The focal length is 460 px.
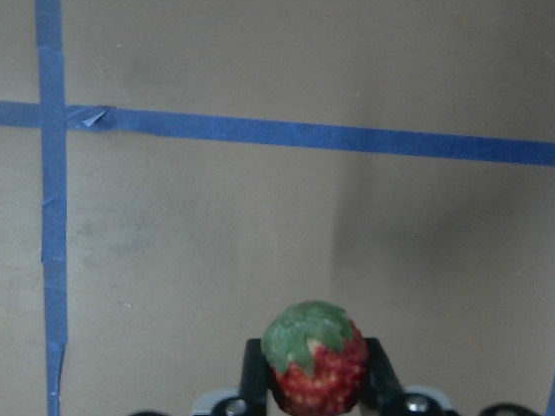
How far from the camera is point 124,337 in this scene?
0.690ft

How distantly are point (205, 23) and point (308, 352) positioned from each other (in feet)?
0.420

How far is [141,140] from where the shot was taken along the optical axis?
0.189 m

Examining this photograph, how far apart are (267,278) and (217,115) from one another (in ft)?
0.240

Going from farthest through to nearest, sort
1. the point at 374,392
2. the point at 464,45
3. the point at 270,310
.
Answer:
the point at 270,310 → the point at 464,45 → the point at 374,392

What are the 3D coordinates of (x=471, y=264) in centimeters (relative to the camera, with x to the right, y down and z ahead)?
(8.6, 2.5, 20.5)

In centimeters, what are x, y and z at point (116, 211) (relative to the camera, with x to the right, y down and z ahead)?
(-6.8, 0.1, 19.6)

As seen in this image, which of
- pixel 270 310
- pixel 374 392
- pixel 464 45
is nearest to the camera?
pixel 374 392

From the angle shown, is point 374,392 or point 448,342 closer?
point 374,392

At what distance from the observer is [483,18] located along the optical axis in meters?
0.180

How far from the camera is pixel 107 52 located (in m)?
0.181

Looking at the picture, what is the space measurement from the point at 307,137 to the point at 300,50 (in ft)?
0.113

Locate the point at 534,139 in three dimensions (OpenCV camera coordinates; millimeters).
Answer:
(107, -28, 192)

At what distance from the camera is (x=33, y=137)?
0.188 metres

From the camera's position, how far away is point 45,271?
20.2 cm

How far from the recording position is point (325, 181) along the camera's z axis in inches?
7.66

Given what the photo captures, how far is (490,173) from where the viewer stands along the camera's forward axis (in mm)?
195

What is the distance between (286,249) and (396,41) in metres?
0.096

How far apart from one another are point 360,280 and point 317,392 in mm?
87

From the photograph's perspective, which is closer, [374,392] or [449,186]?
[374,392]

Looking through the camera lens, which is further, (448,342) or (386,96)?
(448,342)

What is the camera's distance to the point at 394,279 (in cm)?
20.6
